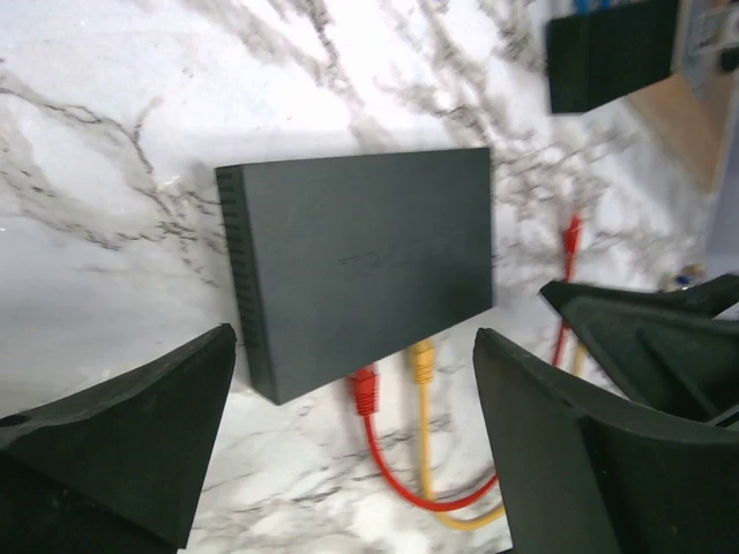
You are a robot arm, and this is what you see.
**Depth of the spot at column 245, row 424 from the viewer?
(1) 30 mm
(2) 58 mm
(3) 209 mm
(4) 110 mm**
3

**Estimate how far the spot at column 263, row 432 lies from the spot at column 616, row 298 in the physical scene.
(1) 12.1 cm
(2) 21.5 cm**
2

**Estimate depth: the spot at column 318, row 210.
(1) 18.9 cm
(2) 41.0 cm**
1

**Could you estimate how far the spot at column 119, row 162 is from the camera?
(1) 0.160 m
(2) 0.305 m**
1

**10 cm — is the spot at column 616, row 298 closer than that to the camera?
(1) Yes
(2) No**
2

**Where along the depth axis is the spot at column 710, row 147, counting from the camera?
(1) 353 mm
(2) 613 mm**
2

